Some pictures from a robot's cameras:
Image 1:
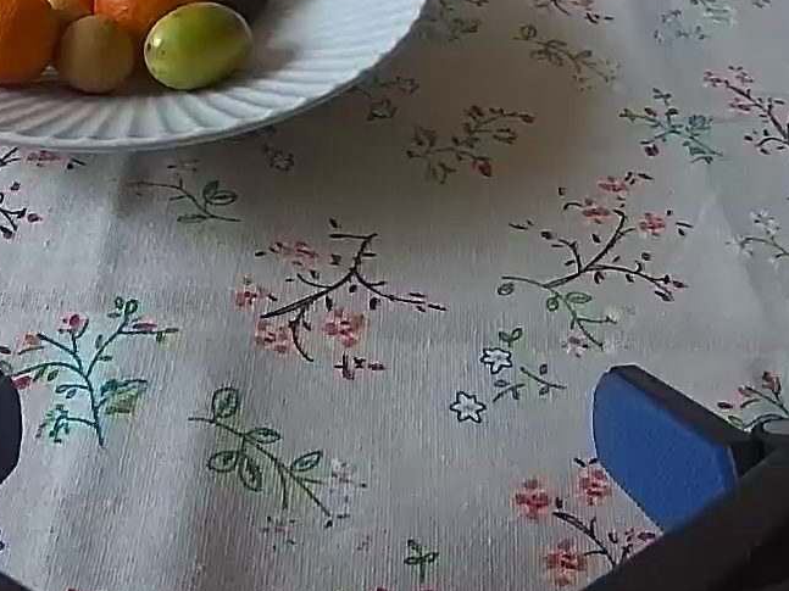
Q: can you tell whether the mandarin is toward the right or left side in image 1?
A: left
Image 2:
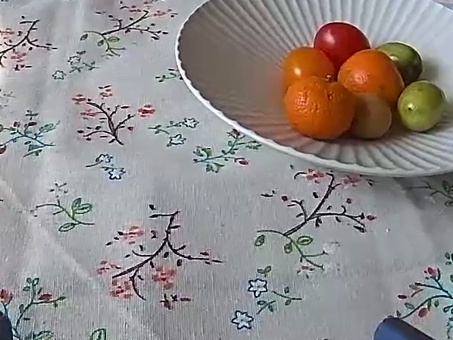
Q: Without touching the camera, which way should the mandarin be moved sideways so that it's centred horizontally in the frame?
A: left
